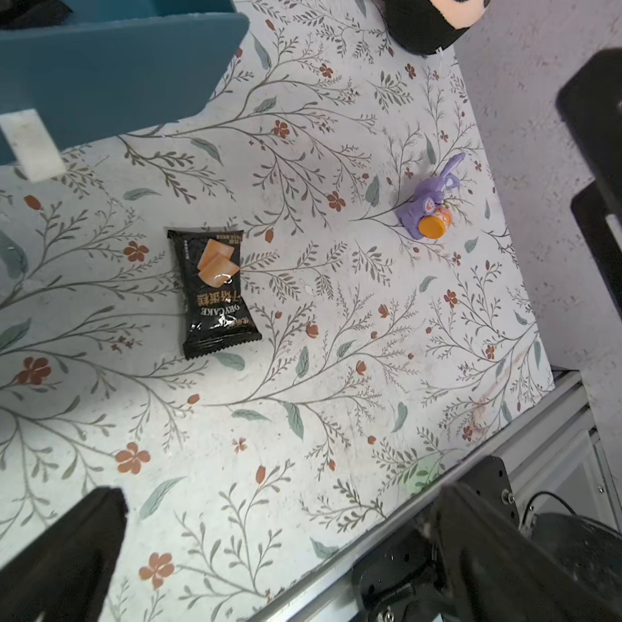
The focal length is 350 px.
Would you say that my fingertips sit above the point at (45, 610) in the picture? Yes
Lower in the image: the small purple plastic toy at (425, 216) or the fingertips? The fingertips
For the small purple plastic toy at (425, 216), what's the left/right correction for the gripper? Right 133 mm
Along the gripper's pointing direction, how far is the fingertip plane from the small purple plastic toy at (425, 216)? 278 mm
